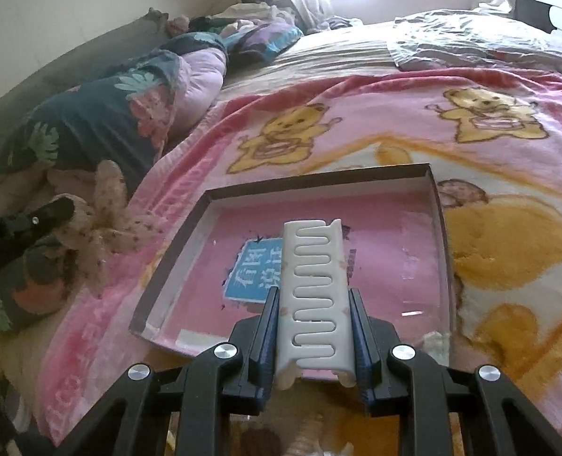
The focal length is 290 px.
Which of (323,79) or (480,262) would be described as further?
(323,79)

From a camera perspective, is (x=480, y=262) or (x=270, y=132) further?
(x=270, y=132)

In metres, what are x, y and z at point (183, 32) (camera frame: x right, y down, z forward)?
(-0.736, -1.372, 1.627)

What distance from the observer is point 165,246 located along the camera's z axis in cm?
42.4

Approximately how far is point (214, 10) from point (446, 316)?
2.999 metres

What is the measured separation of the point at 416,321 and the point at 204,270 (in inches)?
9.69

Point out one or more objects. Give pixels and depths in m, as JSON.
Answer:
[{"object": "blue label", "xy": [245, 276], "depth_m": 0.309}, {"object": "pink bear-print blanket", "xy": [528, 246], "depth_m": 0.202}]

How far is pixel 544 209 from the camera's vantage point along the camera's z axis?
0.702 feet

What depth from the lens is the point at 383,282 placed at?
24.4 cm

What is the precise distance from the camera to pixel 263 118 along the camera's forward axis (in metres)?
0.616

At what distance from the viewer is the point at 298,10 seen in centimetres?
196.9

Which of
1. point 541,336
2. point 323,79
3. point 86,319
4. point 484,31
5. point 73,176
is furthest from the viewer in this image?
point 484,31

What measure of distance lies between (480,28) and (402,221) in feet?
3.763

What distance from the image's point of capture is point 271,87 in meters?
0.824

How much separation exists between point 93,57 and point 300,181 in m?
1.708

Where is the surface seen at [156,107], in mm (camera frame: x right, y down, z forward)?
(-280, -262, 558)

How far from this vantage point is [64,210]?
186 millimetres

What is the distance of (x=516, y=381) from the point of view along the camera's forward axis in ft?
0.449
